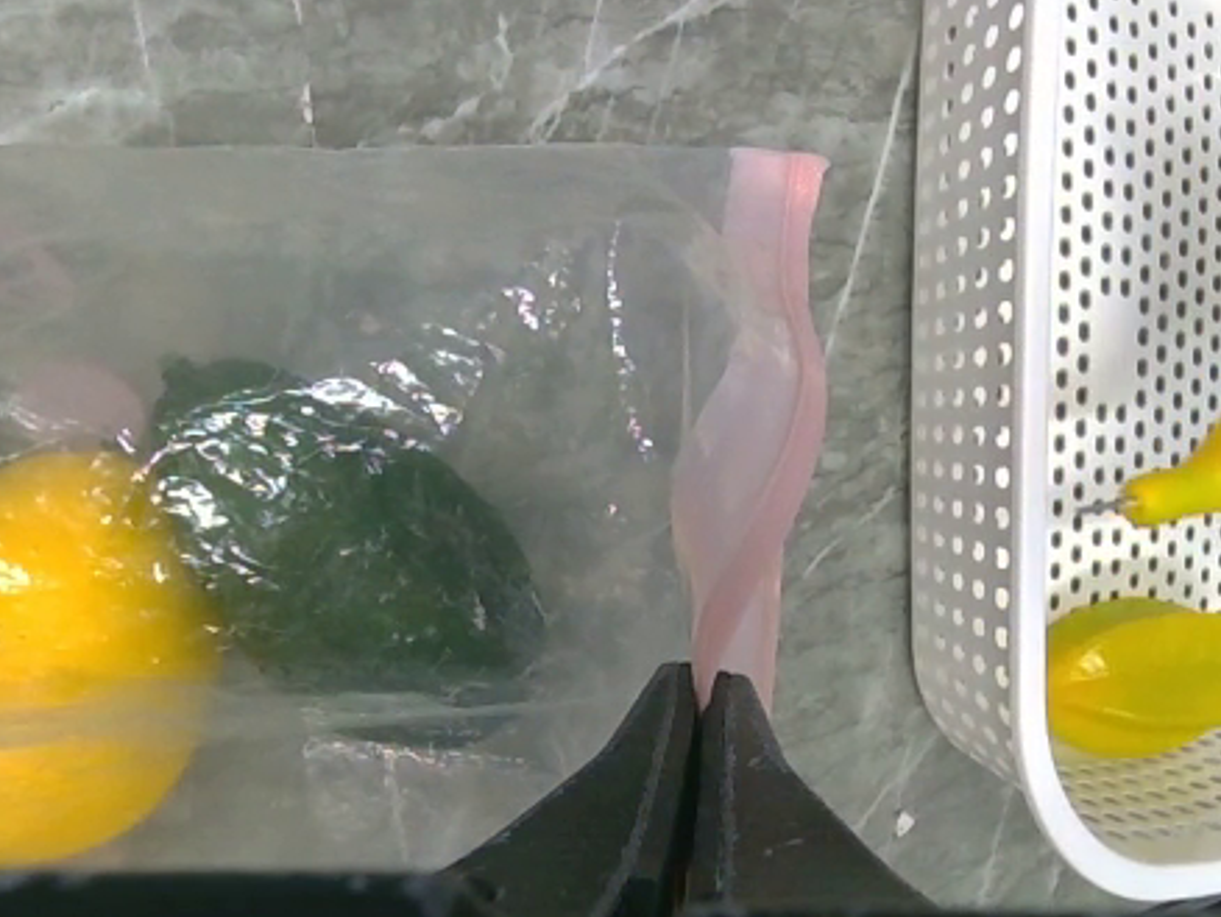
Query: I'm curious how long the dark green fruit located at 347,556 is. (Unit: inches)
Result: About 4.3 inches.
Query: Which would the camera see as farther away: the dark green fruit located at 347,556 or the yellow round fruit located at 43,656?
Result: The dark green fruit.
